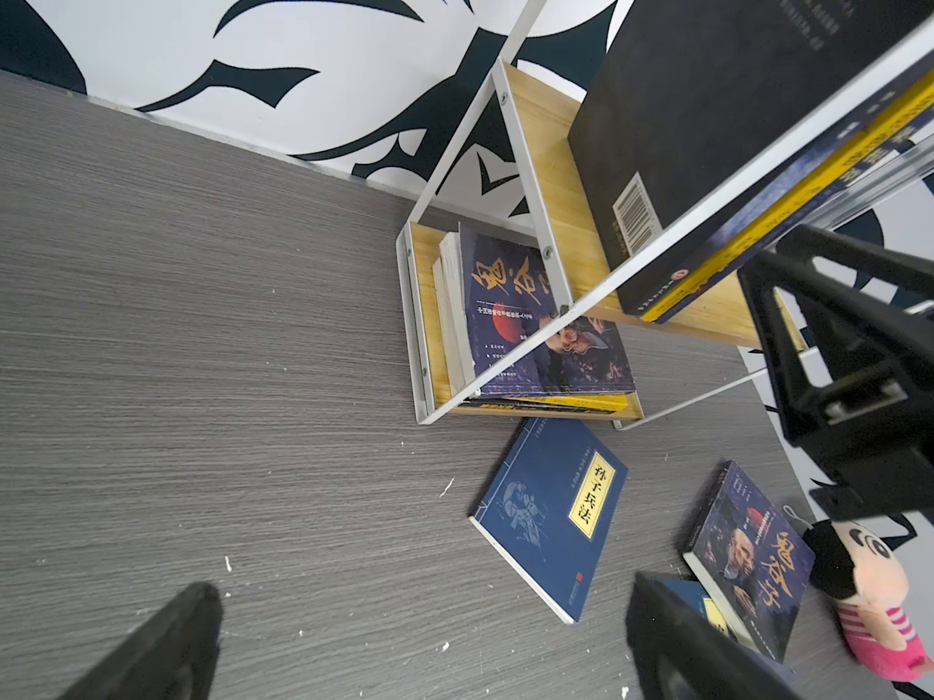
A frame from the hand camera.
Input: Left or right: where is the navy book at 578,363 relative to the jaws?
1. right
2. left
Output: 1
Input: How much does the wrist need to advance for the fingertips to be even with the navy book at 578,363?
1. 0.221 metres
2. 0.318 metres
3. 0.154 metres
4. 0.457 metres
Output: 2
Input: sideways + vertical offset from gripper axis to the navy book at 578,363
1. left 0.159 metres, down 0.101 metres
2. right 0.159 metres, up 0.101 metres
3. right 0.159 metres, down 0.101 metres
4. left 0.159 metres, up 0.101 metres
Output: 3
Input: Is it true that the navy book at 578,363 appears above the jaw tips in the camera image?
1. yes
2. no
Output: 1
